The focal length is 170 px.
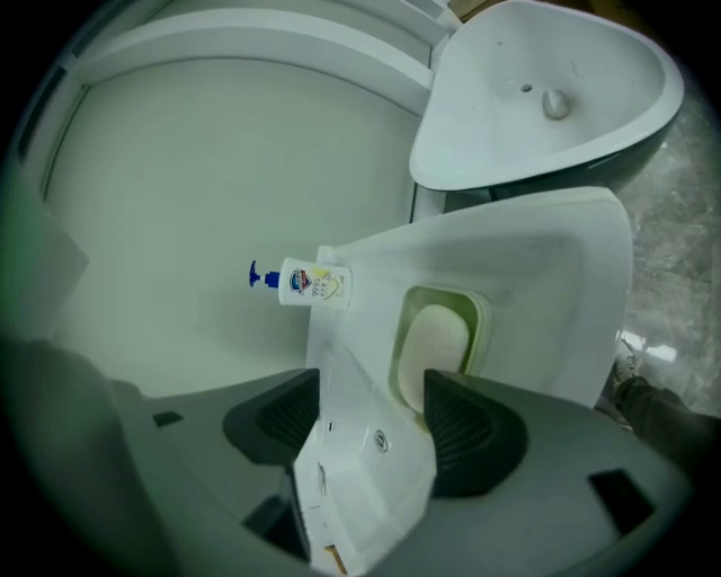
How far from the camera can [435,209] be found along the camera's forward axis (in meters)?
0.60

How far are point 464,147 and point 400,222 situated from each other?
0.38 meters

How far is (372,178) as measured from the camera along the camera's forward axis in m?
0.63

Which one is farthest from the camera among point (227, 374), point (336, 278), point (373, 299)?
point (227, 374)

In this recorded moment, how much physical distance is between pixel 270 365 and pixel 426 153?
912mm

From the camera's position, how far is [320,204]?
57.3cm

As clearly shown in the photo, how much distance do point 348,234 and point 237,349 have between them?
606 mm

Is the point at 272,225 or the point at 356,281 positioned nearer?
the point at 356,281

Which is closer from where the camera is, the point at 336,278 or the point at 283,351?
the point at 336,278

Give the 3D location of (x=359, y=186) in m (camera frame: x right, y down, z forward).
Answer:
(-0.017, -0.396, 0.614)

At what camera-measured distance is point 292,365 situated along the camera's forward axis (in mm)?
614

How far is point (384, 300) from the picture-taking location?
27.0 cm

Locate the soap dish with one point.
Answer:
(481, 312)

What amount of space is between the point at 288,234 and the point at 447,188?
19.70 inches

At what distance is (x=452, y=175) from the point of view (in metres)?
0.29

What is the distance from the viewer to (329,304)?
35.1 centimetres

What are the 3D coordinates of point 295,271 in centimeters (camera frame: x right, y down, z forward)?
(-13.2, -3.1, 31.4)

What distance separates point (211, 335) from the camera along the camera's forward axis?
483mm
